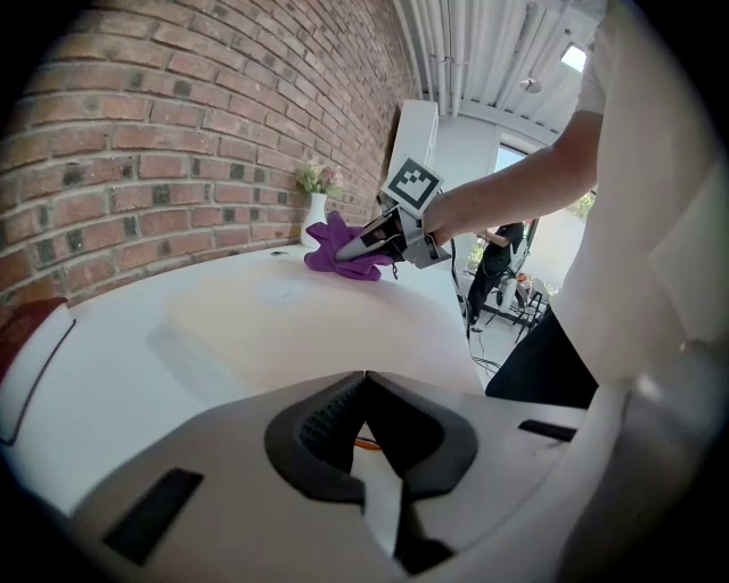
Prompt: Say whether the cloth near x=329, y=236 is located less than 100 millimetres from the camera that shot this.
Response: No.

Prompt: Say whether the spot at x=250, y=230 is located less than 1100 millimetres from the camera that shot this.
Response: Yes.

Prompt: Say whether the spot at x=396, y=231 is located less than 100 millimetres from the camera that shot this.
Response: No.

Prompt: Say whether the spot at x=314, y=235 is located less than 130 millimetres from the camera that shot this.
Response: No.

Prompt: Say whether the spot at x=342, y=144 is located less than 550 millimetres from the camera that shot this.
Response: No.

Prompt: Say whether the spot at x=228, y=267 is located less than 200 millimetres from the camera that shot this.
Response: No.

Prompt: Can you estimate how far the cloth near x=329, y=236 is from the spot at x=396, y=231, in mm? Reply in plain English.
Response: It's about 106 millimetres.

